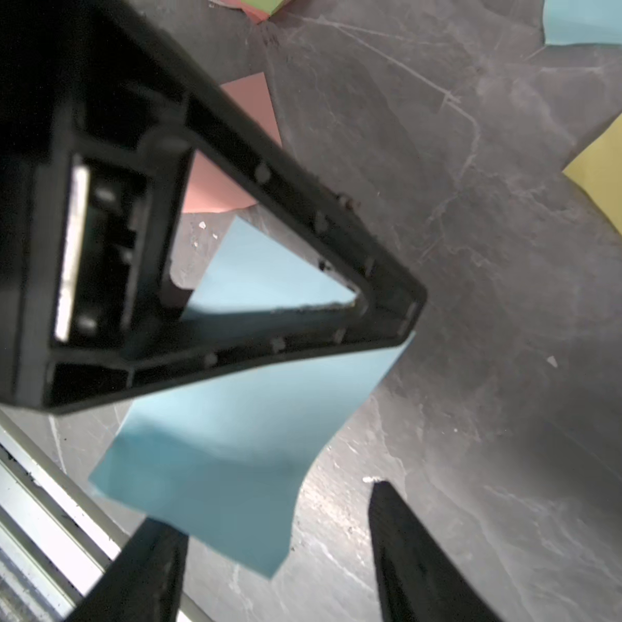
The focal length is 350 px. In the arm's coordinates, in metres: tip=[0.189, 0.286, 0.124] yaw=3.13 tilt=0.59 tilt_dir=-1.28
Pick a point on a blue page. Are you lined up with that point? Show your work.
Blue page: at (621, 22)
Spot straight below the gripper: (304, 415)
Gap right in the image: about 0.169 m
Gap up in the image: about 0.200 m
Image right, in the arm's axes = (cos(yaw), sin(yaw)) = (cos(3.13), sin(3.13)) = (-1.000, 0.012)
Image up, in the arm's axes = (-sin(yaw), cos(yaw)) = (-0.012, -1.000)
Move = gap right * image right + gap up * image up = 0.169 * (-1.000, 0.012) + 0.200 * (-0.012, -1.000) = (-0.171, -0.198) m
Goal = tip + move = (0.189, 0.286) + (-0.171, -0.198) = (0.018, 0.088) m
Length of the move = sqrt((-0.171)^2 + (-0.198)^2) = 0.262 m
Lined up (within 0.02 m)? 0.262 >= 0.02, so no
